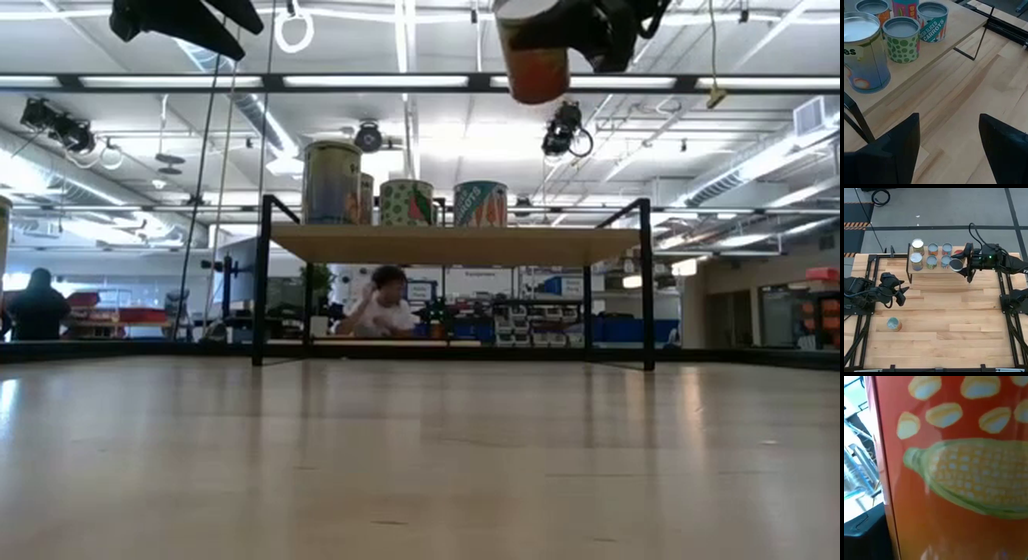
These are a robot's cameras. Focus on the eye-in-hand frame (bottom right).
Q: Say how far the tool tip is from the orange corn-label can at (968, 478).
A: Roughly 0.054 m.
